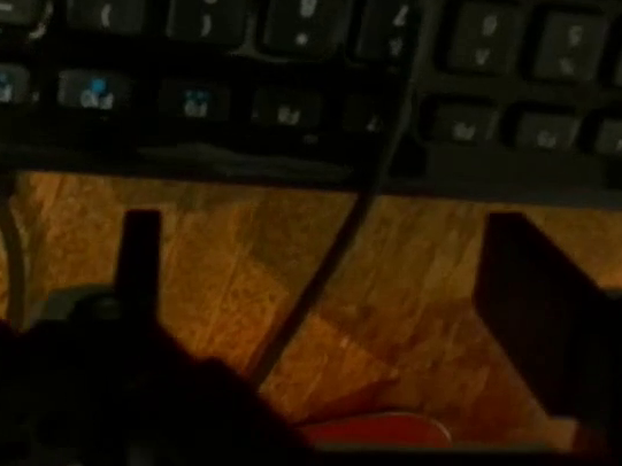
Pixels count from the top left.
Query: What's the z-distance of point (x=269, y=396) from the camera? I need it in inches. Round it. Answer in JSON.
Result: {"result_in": 9}
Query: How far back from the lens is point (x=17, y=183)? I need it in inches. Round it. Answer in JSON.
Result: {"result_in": 7}
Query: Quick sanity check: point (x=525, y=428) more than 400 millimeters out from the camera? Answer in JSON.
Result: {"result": false}
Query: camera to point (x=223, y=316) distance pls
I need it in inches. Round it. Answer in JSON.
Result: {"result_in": 9}
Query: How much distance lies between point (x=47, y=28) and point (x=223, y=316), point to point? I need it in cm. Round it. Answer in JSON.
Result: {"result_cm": 10}
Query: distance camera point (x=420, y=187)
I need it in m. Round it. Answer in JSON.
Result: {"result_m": 0.19}
